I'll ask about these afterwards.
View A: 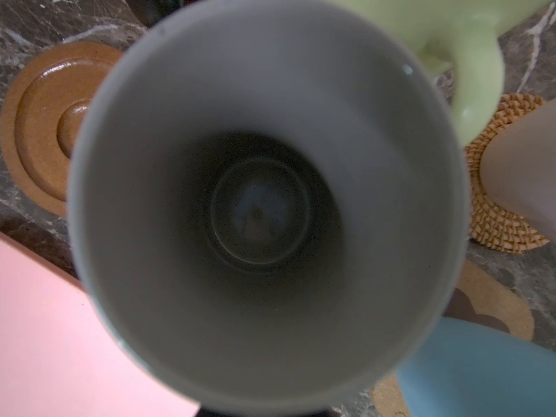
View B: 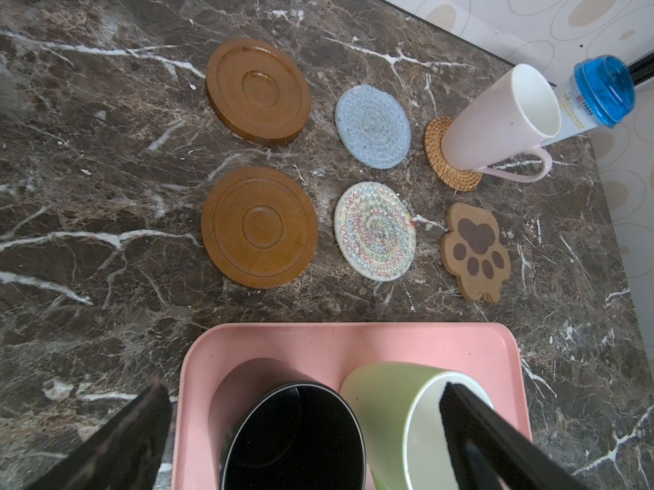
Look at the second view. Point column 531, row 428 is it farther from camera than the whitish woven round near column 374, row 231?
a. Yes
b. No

a

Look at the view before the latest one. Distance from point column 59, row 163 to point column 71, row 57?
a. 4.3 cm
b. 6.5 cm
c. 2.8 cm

b

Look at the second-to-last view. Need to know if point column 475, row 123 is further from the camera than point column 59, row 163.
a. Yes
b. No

b

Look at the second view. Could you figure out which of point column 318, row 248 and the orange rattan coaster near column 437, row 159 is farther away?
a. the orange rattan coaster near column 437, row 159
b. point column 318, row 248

a

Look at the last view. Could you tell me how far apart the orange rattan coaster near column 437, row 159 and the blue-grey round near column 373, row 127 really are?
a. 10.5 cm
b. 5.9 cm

a

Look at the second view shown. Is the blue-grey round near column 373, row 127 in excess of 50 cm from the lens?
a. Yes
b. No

b

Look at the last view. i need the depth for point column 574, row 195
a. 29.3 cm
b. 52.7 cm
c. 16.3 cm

b

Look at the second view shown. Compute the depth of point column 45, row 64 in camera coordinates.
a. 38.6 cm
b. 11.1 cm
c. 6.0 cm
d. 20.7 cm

d

